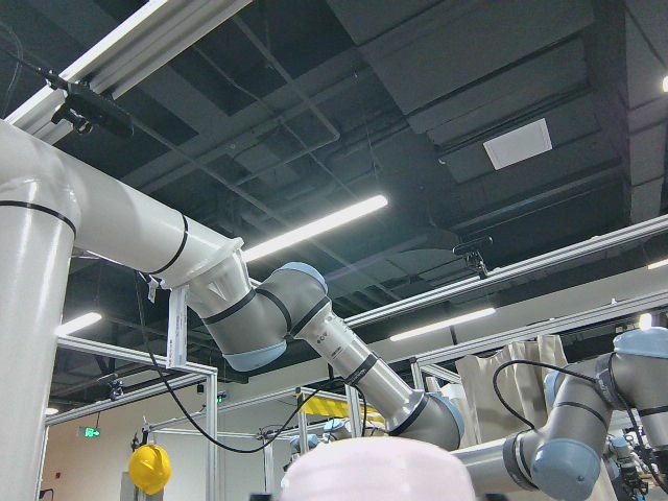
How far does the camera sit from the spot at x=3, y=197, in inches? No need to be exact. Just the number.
23
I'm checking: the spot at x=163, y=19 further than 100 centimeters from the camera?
no
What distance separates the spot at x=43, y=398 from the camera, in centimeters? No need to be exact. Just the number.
55
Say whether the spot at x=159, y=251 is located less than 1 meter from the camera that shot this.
yes
